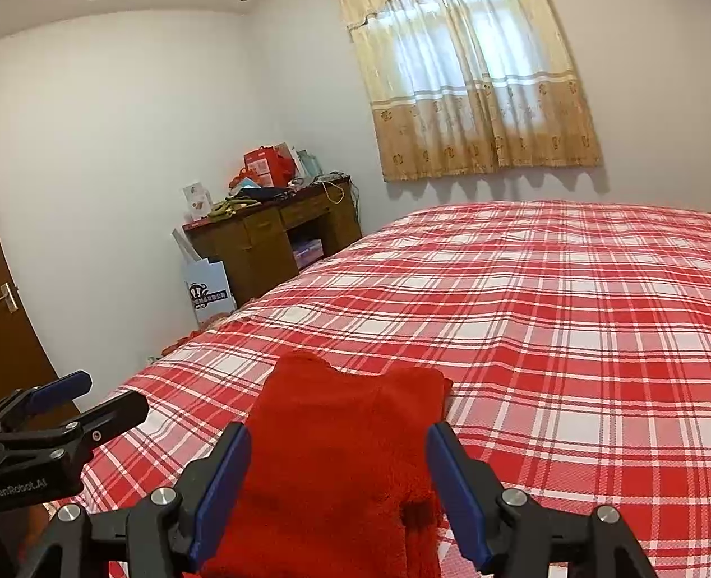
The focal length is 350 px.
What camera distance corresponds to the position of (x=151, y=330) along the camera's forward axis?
188.6cm

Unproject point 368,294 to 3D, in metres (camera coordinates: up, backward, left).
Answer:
(-0.010, -0.671, -0.025)

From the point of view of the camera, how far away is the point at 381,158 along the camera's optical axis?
7.897 ft

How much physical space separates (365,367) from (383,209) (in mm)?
2318

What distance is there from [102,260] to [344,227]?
1702mm

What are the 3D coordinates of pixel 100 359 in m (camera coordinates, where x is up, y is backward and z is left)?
(-0.361, -1.579, 1.491)

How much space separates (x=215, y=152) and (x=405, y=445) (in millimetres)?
2555

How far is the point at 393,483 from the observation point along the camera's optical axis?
196 mm

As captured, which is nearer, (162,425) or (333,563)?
(333,563)

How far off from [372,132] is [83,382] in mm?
2562

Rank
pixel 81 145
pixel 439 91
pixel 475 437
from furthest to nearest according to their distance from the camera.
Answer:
pixel 439 91
pixel 81 145
pixel 475 437

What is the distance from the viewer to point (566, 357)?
13.76 inches

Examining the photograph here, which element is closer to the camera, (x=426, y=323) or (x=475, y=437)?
(x=475, y=437)

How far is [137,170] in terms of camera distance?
1.773 metres

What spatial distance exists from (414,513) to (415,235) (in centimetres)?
93.8

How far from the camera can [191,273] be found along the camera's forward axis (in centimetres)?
207.9

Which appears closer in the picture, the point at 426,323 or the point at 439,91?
the point at 426,323

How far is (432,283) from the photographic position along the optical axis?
65.4 centimetres

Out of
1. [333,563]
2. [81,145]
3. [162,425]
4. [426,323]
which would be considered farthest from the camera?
[81,145]

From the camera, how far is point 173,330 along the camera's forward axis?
2.021 metres

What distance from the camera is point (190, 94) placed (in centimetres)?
204.3

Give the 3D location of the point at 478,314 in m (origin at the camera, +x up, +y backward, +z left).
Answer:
(-0.035, -0.506, -0.189)

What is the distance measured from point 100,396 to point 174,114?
6.303 feet
